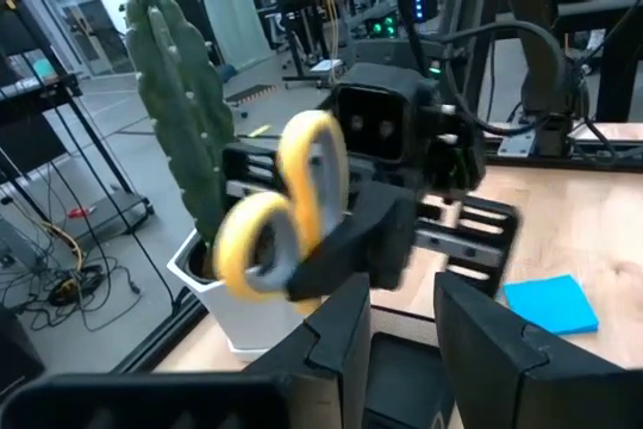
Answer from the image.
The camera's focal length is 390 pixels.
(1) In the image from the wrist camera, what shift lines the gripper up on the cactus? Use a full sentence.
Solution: Along its own axes, the gripper should go toward the cactus by 149 millimeters left and 39 millimeters up.
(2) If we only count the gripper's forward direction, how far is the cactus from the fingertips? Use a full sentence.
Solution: Projected onto the approach axis, the distance from the fingertips to the cactus comes to 209 millimeters.
